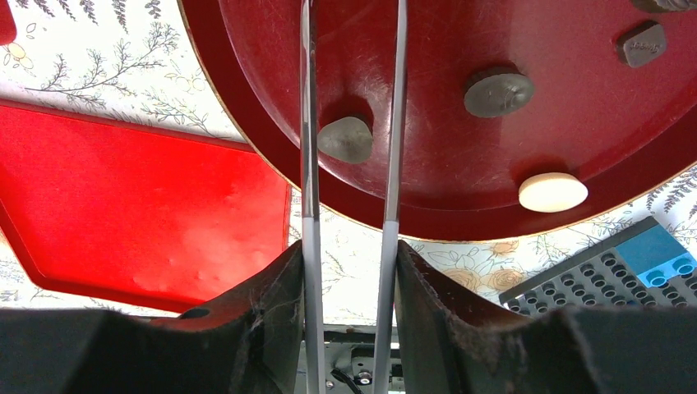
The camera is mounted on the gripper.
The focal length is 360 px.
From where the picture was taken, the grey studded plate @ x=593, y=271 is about 10.6 inches away.
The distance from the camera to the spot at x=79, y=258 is 13.1 inches.
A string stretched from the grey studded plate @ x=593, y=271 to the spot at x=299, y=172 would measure 9.2 inches.
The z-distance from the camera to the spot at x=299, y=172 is 9.2 inches.
